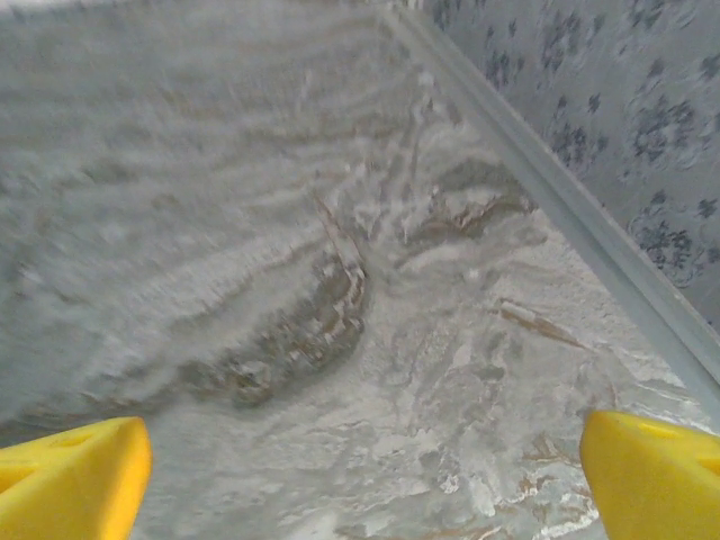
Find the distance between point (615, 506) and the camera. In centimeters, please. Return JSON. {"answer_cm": 8.3}
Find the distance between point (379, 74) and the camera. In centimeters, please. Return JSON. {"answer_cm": 37.2}
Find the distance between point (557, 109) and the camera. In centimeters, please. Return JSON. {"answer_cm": 37.9}
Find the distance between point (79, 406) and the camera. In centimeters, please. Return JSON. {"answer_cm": 21.5}
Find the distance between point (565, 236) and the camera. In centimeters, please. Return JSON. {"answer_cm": 28.5}
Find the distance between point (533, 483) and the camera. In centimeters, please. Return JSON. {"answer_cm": 20.4}
